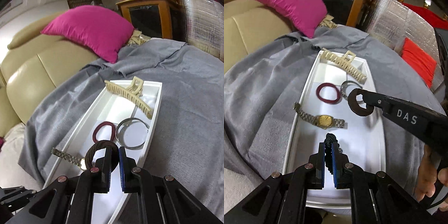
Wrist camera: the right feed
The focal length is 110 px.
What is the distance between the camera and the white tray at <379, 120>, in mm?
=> Around 168 millimeters.
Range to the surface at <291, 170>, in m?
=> Around 0.118 meters.
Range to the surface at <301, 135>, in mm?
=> Around 156 millimeters.
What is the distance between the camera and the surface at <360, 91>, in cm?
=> Around 16.1 centimeters.
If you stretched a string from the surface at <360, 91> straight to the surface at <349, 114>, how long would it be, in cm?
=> Around 5.7 centimeters.
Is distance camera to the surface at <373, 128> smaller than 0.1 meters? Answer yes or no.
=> No.
